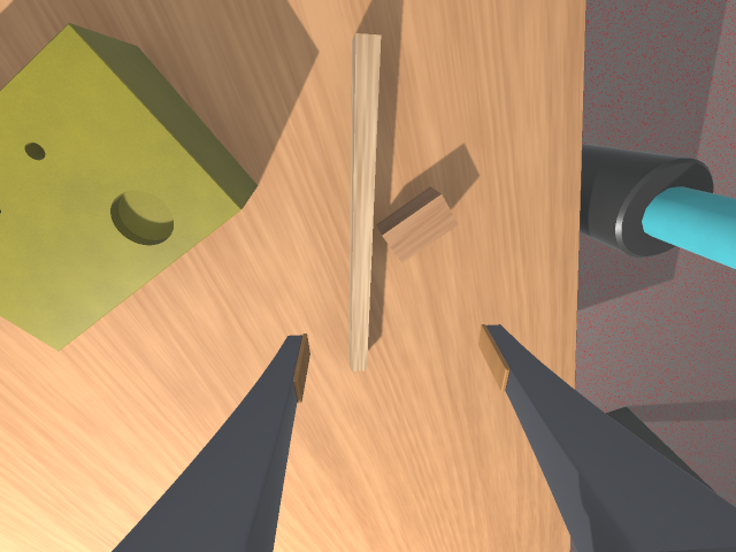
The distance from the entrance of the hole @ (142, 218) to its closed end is 8 millimeters.
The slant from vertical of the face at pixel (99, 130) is 90°.
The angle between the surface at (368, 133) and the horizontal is 0°.
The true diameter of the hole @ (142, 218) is 32 millimeters.
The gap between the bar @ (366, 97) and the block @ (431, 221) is 7 millimeters.
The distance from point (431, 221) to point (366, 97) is 98 millimeters.
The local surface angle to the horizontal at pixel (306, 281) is 0°.
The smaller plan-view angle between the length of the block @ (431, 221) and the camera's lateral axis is 34°.
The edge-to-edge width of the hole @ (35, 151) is 8 millimeters.
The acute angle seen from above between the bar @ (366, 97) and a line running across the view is 88°.
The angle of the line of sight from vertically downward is 28°.
